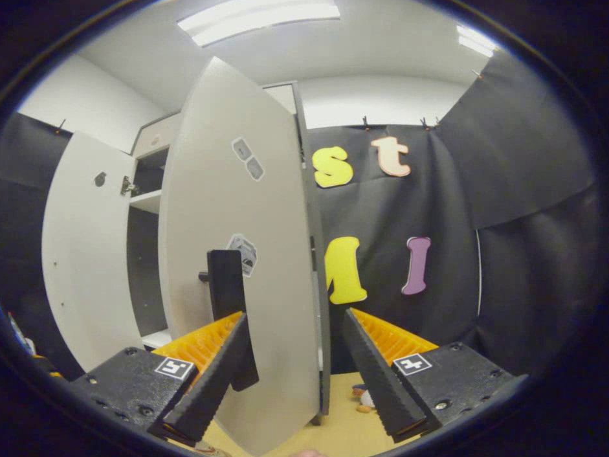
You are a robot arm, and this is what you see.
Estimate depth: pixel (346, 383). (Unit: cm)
65.7 centimetres
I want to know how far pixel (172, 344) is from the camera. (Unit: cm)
8.1 centimetres
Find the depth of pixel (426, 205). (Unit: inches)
33.0 inches
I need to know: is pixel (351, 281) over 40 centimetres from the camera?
Yep
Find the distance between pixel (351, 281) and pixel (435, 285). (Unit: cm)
42.6 centimetres
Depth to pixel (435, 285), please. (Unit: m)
0.799 metres
